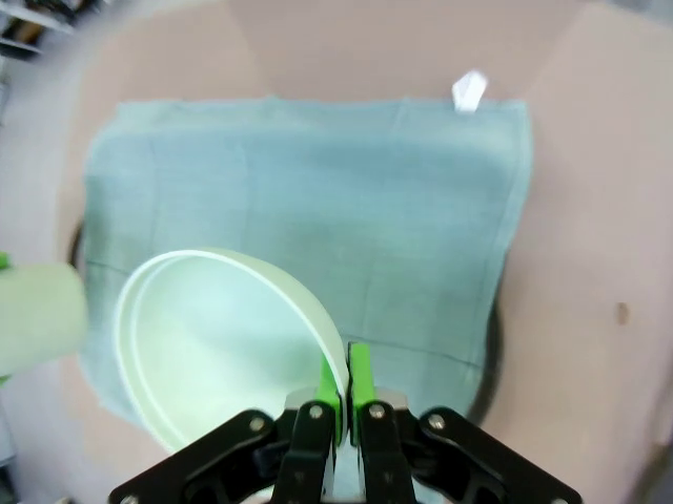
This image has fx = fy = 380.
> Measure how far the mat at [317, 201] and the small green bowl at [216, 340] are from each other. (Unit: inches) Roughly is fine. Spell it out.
five inches
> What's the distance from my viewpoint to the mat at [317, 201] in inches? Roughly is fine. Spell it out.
eleven inches
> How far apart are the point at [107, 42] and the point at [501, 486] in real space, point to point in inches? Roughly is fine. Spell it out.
twenty-two inches
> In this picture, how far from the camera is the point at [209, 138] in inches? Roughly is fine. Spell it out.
eleven inches
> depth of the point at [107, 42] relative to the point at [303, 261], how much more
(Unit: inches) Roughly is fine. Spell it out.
three inches
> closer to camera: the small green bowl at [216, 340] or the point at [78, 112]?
the small green bowl at [216, 340]
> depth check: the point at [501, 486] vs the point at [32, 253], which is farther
the point at [32, 253]
